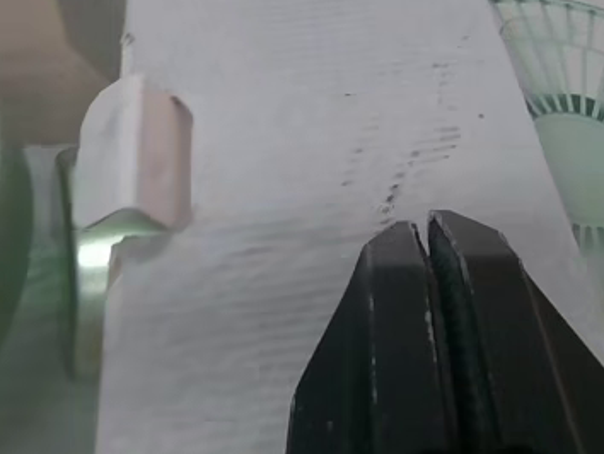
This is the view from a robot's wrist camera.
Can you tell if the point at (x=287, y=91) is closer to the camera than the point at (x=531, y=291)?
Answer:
no
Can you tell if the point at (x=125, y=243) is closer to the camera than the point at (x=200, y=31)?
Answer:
yes
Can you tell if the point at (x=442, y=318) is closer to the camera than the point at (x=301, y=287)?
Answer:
yes
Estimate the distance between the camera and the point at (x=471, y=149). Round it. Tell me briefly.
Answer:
12 centimeters from the camera.
